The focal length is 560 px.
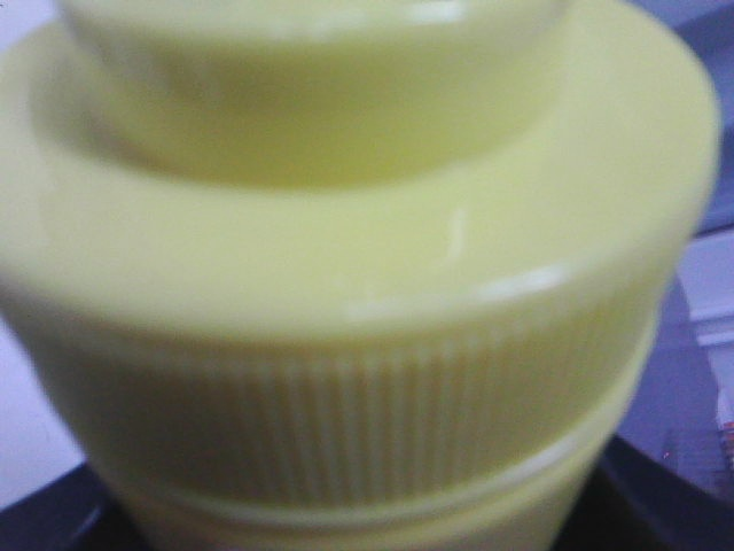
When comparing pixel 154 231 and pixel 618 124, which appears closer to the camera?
pixel 154 231

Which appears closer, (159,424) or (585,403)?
(159,424)

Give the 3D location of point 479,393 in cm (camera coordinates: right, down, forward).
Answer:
(1.7, 2.0, 8.8)

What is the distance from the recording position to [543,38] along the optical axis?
0.140 metres

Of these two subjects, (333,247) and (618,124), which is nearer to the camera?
(333,247)

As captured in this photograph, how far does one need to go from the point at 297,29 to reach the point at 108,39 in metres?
0.042

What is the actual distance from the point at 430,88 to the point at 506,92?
0.069ft

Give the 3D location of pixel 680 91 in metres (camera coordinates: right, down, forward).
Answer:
(0.148, -0.082, 0.271)

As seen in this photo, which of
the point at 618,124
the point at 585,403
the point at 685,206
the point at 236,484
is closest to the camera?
the point at 236,484

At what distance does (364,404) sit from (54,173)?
74mm

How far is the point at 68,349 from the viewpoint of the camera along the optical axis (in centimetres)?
8.9

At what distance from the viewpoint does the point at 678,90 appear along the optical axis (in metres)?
0.265

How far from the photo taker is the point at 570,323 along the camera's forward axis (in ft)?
0.344

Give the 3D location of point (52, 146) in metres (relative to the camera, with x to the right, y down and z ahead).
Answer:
(-0.063, -0.023, 0.112)

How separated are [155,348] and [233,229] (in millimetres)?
23

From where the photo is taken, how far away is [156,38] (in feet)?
0.352

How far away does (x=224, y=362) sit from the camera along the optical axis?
0.081 metres

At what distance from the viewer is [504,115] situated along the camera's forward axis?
123mm

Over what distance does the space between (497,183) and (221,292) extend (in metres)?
0.059

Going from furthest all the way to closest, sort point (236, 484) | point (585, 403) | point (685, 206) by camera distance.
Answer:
point (685, 206) > point (585, 403) > point (236, 484)

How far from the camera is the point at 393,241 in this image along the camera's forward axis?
9.6 centimetres

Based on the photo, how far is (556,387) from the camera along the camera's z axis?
0.101 m

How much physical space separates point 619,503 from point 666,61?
26.1 cm
